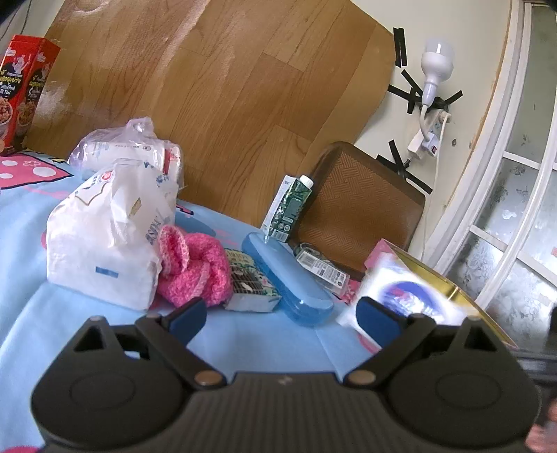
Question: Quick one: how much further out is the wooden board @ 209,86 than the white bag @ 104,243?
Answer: 10.5in

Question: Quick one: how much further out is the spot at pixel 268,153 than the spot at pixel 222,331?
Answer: 11.9in

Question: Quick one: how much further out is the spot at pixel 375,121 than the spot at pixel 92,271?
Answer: 15.1in

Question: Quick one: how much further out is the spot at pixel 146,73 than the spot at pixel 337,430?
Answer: 12.2in

